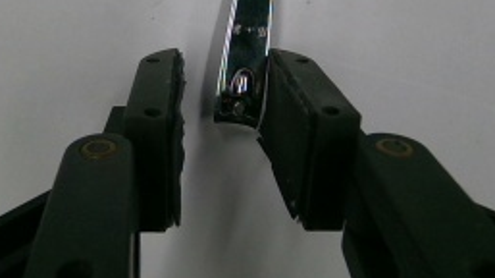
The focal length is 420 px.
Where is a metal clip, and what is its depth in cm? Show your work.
Location: (241, 72)
Opposite edges: (231, 14), (271, 20)
Size in pixels = √((271 − 231)² + (20 − 14)²) = 40 px
Physical size ≈ 1.0 cm
Distance = focal length × physical size ÷ size in pixels = 420 × 1.0 ÷ 40 = 10.5 cm
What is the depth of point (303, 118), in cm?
7.6
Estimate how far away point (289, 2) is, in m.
0.114
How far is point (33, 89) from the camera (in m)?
0.113
